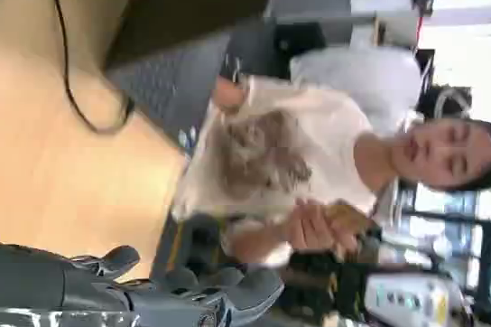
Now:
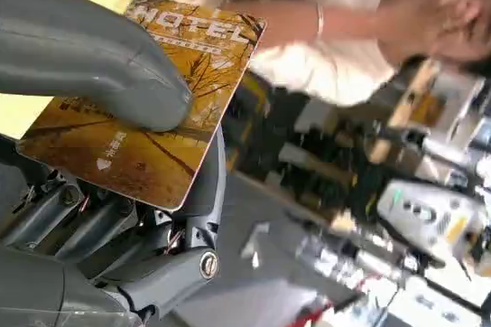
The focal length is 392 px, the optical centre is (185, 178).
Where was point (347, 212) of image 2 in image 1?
[334, 314]
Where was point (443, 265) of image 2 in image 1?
out of view
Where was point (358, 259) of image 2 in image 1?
out of view
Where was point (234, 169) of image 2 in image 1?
hidden
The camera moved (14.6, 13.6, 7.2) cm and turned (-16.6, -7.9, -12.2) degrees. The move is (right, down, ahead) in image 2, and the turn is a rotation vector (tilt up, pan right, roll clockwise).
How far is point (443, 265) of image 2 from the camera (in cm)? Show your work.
Match in image 1: out of view, so can't triangulate
Depth ≈ 167.6 cm
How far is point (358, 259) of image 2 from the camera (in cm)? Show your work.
Match in image 1: out of view, so can't triangulate
Depth ≈ 189.1 cm
